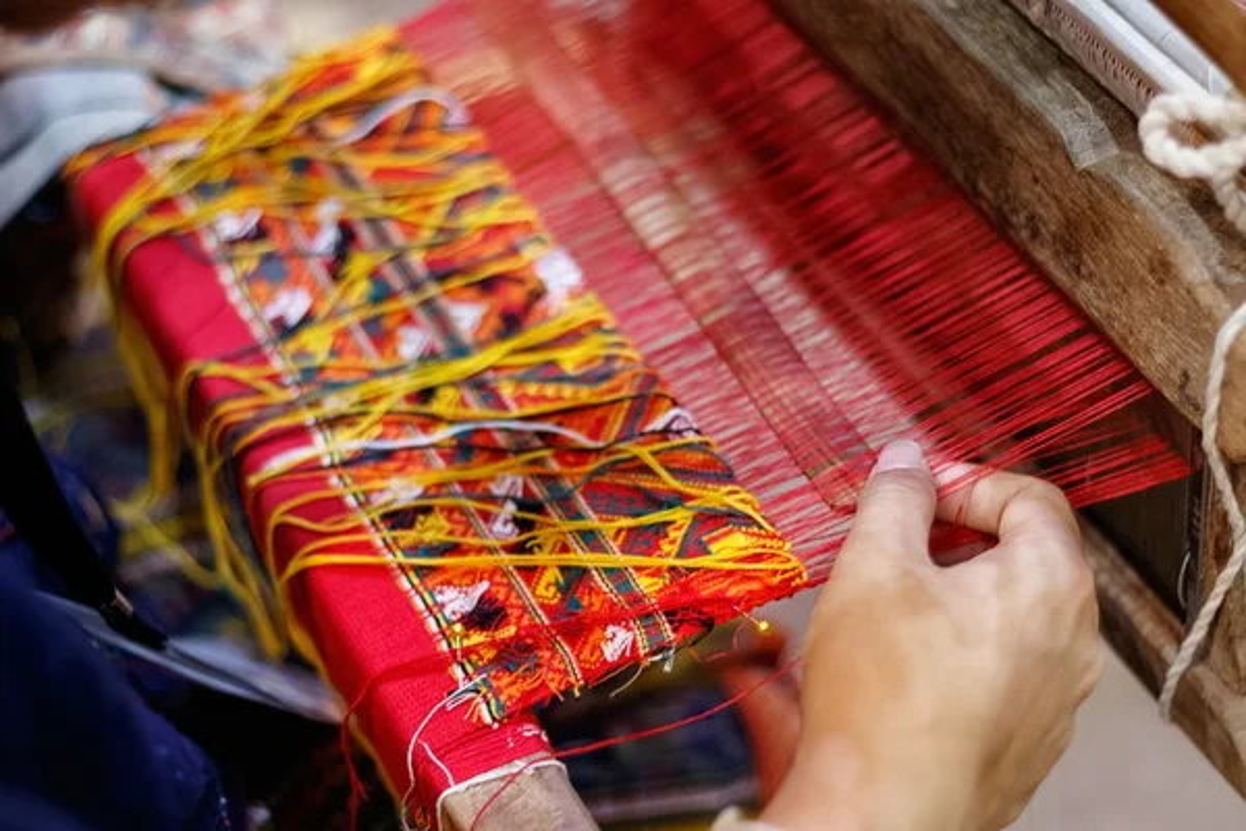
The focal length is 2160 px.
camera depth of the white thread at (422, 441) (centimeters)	63.5
